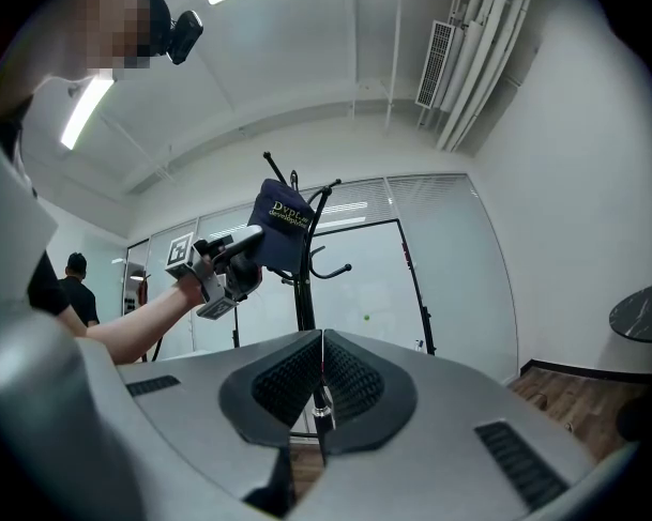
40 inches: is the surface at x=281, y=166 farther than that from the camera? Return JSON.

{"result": true}

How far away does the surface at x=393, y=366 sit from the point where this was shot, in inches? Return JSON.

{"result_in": 2.5}

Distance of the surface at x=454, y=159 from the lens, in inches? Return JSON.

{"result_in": 58.3}

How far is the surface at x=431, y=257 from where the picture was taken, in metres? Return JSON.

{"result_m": 1.302}

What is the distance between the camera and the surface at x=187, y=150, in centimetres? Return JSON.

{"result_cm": 168.5}

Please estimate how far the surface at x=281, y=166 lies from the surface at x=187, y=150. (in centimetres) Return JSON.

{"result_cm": 164.7}

